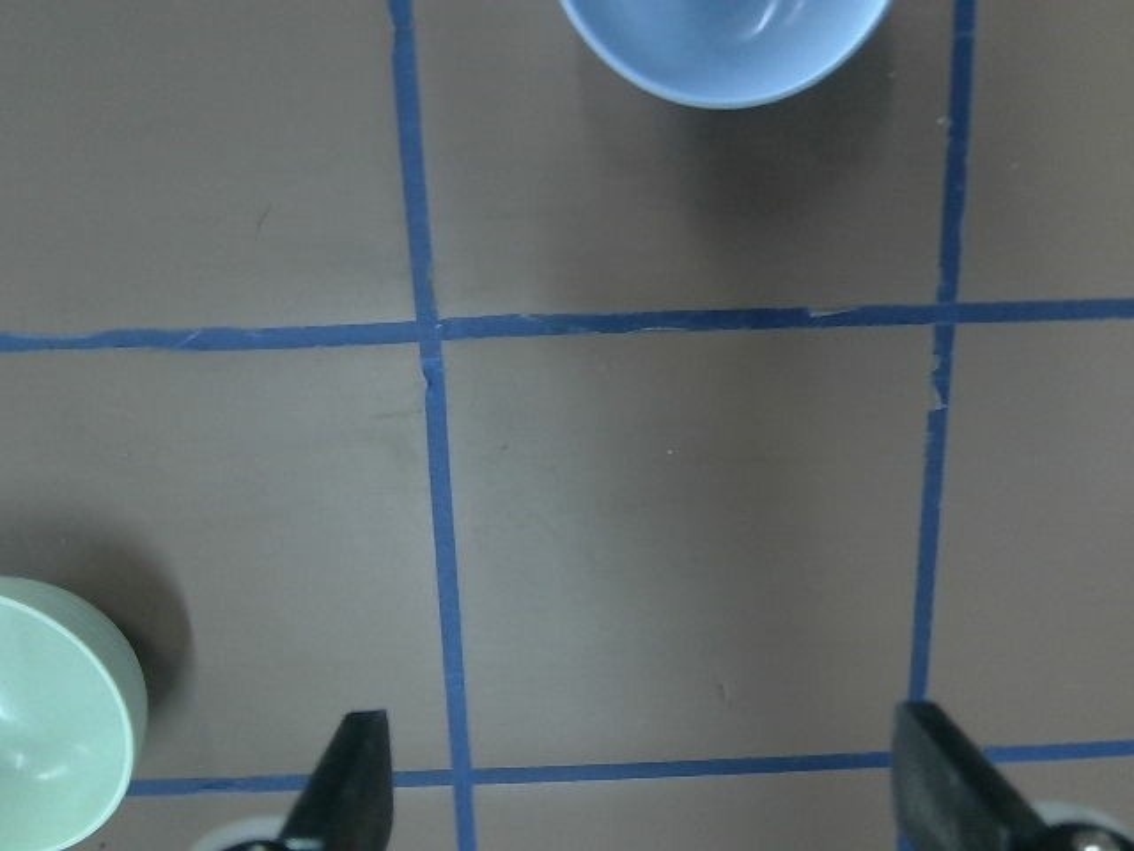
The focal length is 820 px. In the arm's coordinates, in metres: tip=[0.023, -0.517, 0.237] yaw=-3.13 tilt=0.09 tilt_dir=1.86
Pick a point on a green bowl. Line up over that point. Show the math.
Green bowl: pixel (73, 687)
Spot straight below the gripper: (588, 451)
Gap right in the image ≈ -0.261 m
Gap up in the image ≈ -0.112 m
Image right, in the arm's axes = (cos(yaw), sin(yaw)) = (cos(-3.13), sin(-3.13)) = (-1.000, -0.012)
Image up, in the arm's axes = (-sin(yaw), cos(yaw)) = (0.012, -1.000)
Move = gap right × image right + gap up × image up = -0.261 × (-1.000, -0.012) + (-0.112) × (0.012, -1.000) = (0.260, 0.115) m
Goal = tip + move = (0.023, -0.517) + (0.260, 0.115) = (0.283, -0.402) m
Distance to move = √(0.260² + 0.115²) = 0.284 m
Lined up already (within 0.02 m)? 0.284 ≥ 0.02, so no
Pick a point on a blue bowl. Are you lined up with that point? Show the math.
Blue bowl: pixel (714, 54)
Spot straight below the gripper: (588, 451)
Gap right in the image ≈ 0.056 m
Gap up in the image ≈ 0.174 m
Image right, in the arm's axes = (cos(yaw), sin(yaw)) = (cos(-3.13), sin(-3.13)) = (-1.000, -0.012)
Image up, in the arm's axes = (-sin(yaw), cos(yaw)) = (0.012, -1.000)
Move = gap right × image right + gap up × image up = 0.056 × (-1.000, -0.012) + 0.174 × (0.012, -1.000) = (-0.054, -0.175) m
Goal = tip + move = (0.023, -0.517) + (-0.054, -0.175) = (-0.031, -0.692) m
Distance to move = √((-0.054)² + (-0.175)²) = 0.183 m
Lined up (within 0.02 m)? 0.183 ≥ 0.02, so no
